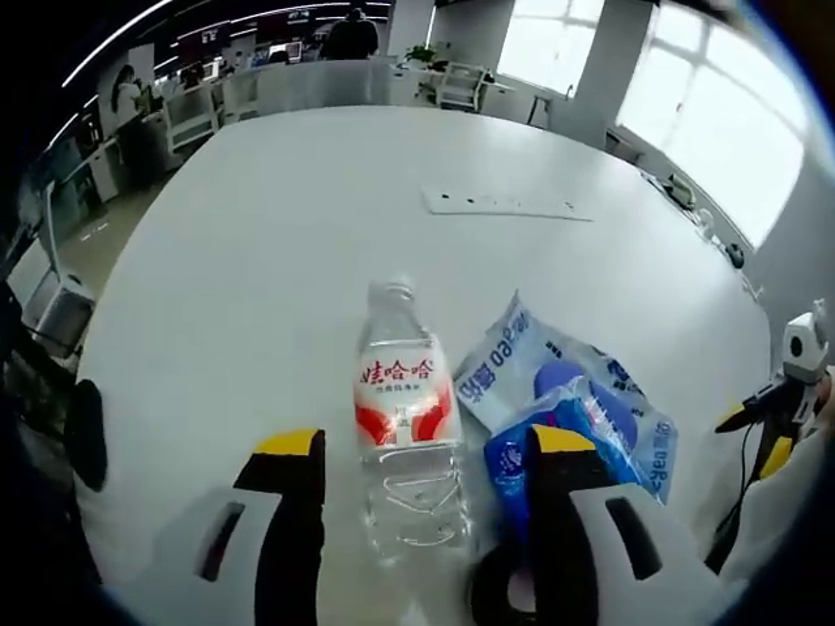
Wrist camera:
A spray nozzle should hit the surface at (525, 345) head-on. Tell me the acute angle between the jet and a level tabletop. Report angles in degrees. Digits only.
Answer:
68
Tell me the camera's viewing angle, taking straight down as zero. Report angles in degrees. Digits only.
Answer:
37
